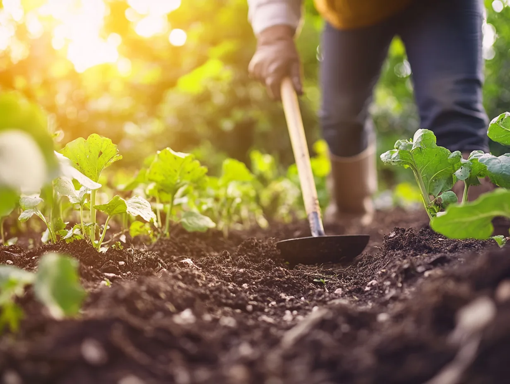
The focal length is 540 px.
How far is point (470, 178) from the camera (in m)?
0.844
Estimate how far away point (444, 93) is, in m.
1.123
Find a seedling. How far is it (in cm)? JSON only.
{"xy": [92, 164], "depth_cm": 83.8}
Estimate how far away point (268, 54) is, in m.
1.233
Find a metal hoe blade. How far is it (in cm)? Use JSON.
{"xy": [323, 249], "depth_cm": 95.7}
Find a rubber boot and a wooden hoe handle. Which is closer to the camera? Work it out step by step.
Rubber boot: pixel (352, 188), depth ≈ 169.2 cm
Wooden hoe handle: pixel (301, 157), depth ≈ 112.1 cm
Compare the depths: 112.1 < 169.2
Answer: wooden hoe handle
